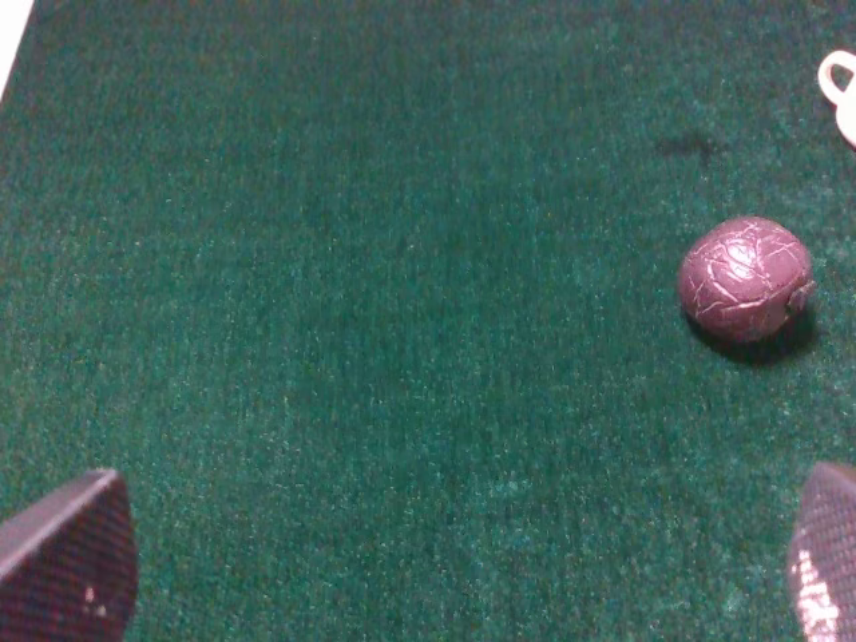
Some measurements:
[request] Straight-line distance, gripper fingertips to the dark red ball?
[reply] Approximately 29.5 centimetres.
